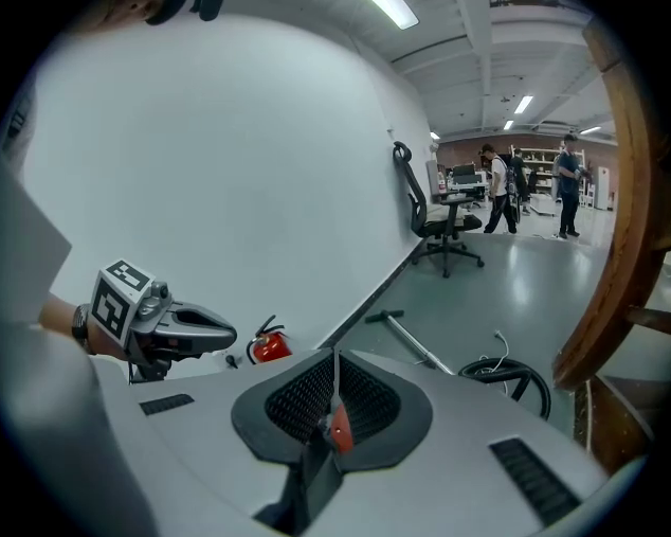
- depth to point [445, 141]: 4068 millimetres.
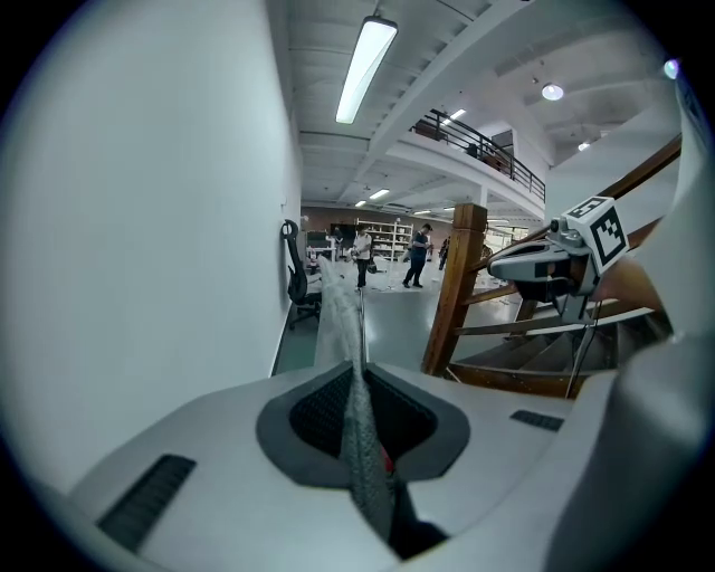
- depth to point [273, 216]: 1227 millimetres.
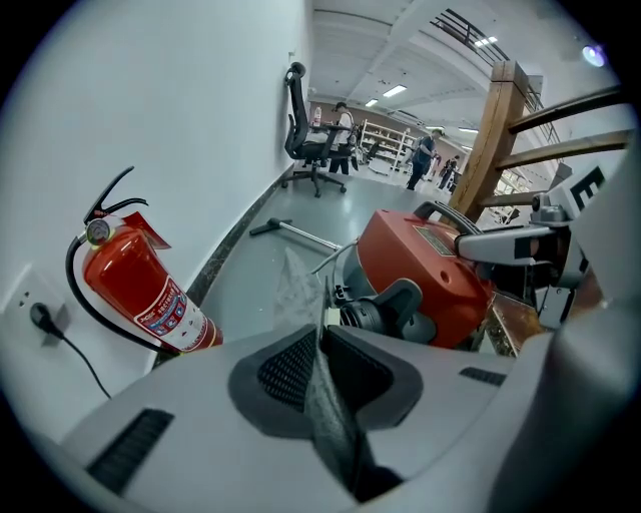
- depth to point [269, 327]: 458 millimetres.
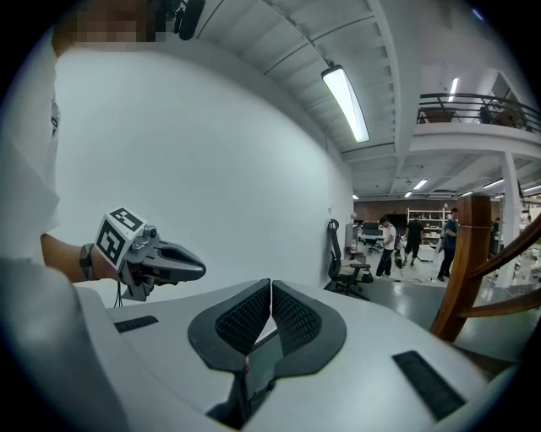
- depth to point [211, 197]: 628 millimetres.
